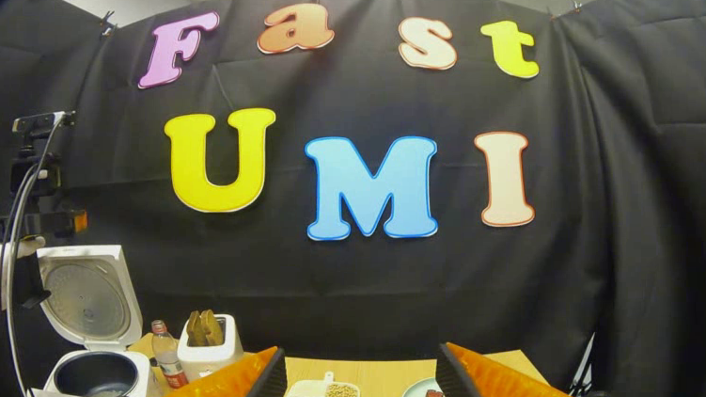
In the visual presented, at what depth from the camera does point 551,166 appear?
0.80m

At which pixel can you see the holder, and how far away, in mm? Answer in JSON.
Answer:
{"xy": [208, 356], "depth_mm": 446}

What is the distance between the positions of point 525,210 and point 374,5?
890mm

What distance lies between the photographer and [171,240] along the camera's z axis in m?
0.76

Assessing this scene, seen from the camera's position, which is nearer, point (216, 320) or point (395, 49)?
point (216, 320)

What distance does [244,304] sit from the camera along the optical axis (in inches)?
30.31

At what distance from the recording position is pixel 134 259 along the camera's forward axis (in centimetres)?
75.1

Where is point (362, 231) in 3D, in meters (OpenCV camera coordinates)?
(0.025, 0.099, 0.786)

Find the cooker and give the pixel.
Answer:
[97,341]

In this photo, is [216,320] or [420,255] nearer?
[216,320]

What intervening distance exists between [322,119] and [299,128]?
0.223 ft

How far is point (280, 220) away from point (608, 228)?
0.99m

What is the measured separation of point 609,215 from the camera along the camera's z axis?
26.89 inches

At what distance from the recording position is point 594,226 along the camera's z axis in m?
0.72

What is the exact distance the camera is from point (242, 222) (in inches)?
30.50

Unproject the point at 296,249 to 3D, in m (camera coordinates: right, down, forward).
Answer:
(-0.150, 0.153, 0.780)

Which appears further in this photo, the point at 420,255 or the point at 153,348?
the point at 420,255

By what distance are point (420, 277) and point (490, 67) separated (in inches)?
30.61

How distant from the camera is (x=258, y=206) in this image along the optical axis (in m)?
0.78
